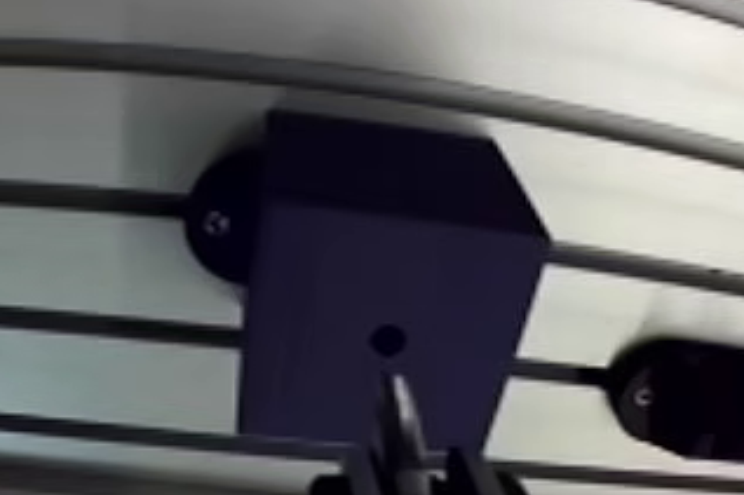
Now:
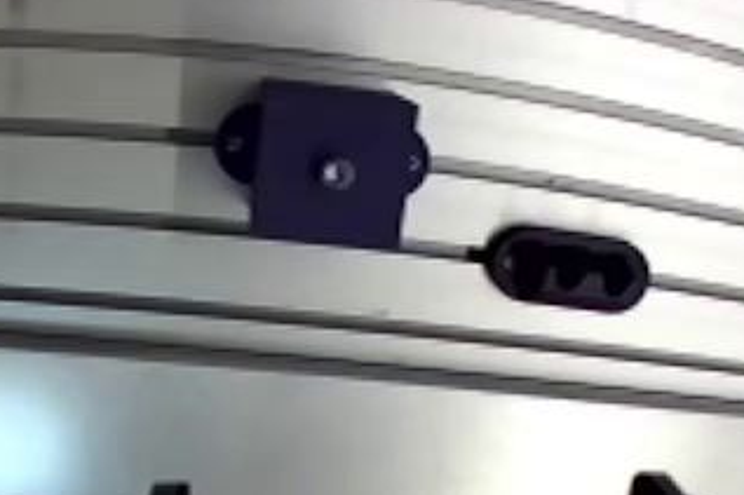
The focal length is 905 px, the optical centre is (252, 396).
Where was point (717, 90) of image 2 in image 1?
out of view
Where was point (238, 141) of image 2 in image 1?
[222, 222]
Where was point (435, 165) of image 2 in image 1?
[552, 258]
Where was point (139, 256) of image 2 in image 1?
[84, 371]
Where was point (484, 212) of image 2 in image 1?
[616, 320]
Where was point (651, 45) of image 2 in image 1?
out of view
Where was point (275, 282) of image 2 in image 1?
hidden
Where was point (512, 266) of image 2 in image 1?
[649, 402]
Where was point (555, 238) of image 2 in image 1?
[711, 358]
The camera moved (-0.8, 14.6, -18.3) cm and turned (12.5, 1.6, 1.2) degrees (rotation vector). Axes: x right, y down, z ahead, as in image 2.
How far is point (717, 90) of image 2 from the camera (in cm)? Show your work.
In image 1: out of view, so can't triangulate
Depth by eye ≈ 47.0 cm
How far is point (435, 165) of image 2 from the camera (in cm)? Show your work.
In image 1: (552, 258)
Lens distortion: too large to triangulate
Depth by eye ≈ 49.9 cm
